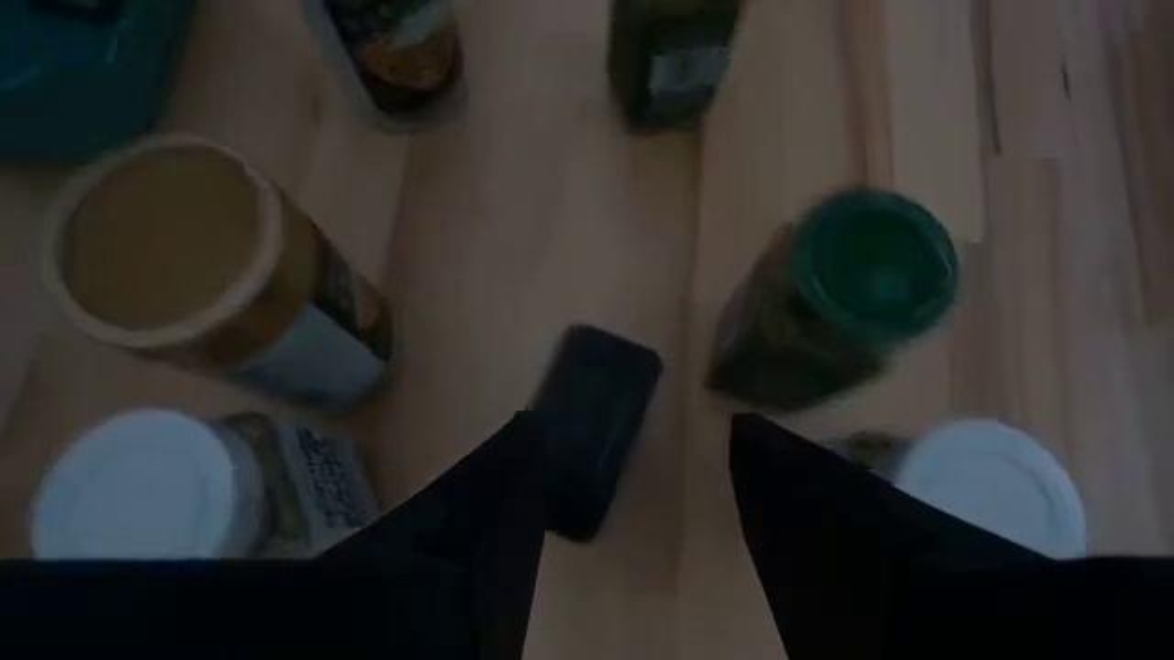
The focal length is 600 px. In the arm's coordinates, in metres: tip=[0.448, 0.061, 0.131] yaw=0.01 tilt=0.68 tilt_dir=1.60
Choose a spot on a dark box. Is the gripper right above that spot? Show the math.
Dark box: pixel (595, 426)
Going straight down, the gripper lands at: (632, 466)
Offset right in the picture: about -0.010 m
Offset up in the picture: about 0.011 m
Picture right, in the arm's axes = (cos(yaw), sin(yaw)) = (cos(0.01), sin(0.01)) = (1.000, 0.010)
Picture up, in the arm's axes = (-sin(yaw), cos(yaw)) = (-0.010, 1.000)
Move = offset right * picture right + offset up * picture up = -0.010 * (1.000, 0.010) + 0.011 * (-0.010, 1.000) = (-0.010, 0.011) m
Goal = tip + move = (0.448, 0.061) + (-0.010, 0.011) = (0.438, 0.072) m
Distance to move = sqrt((-0.010)^2 + 0.011^2) = 0.015 m
Lined up (within 0.02 m)? 0.015 < 0.02, so yes
